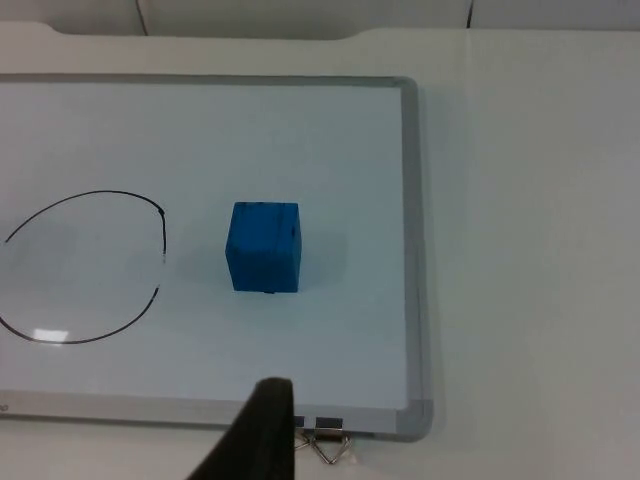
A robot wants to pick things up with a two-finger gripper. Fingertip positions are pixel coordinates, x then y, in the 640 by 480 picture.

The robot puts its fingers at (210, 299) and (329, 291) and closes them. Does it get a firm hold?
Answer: No

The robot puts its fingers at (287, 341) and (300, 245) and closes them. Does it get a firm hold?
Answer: No

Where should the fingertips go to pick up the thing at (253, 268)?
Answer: [[220, 251], [312, 253]]

